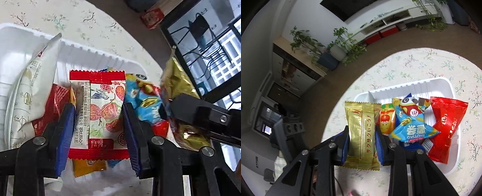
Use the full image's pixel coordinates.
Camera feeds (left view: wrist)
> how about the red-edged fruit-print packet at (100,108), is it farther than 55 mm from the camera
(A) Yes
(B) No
(A)
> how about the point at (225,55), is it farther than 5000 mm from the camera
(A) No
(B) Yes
(A)
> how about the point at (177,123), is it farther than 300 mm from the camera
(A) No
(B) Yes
(A)
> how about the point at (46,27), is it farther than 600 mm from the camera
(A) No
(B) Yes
(A)
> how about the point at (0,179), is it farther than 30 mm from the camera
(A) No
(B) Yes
(B)
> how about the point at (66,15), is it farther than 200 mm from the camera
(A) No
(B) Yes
(B)
